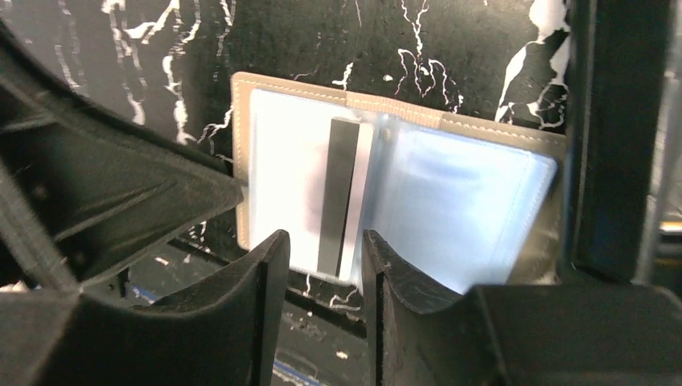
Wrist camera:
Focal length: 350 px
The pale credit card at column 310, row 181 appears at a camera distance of 17.0 cm.
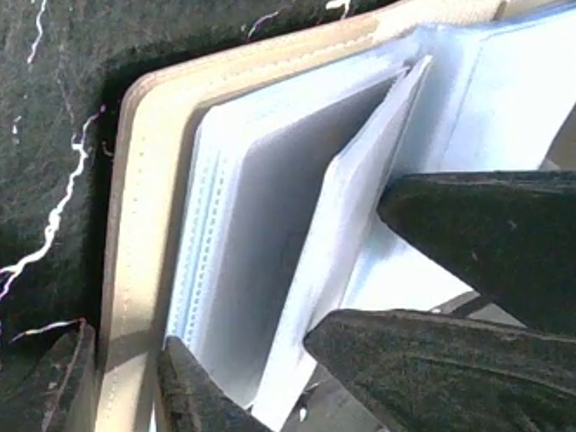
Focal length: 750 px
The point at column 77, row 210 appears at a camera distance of 12.4 cm.
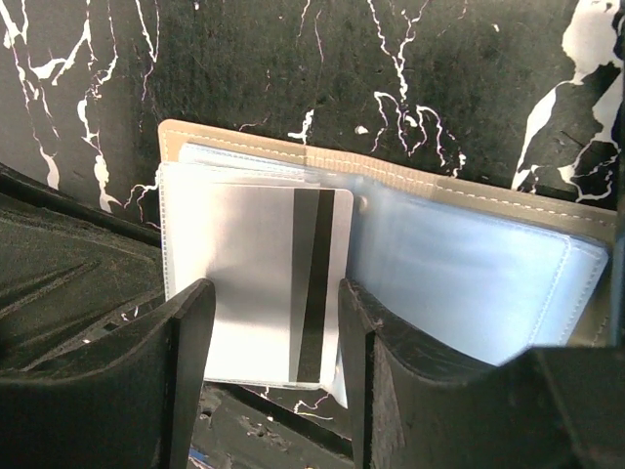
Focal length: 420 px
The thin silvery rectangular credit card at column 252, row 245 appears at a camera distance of 15.9 cm.
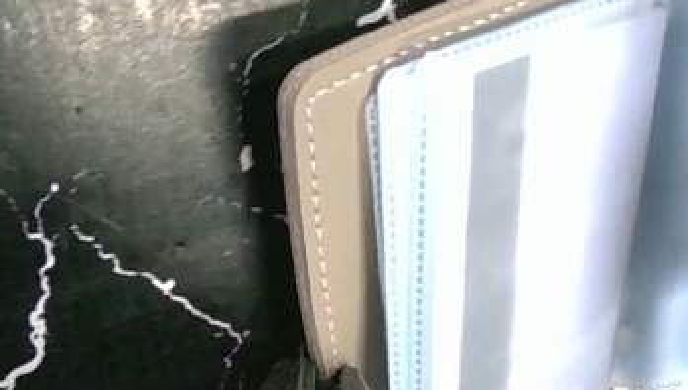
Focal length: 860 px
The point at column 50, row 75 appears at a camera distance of 10.8 cm.
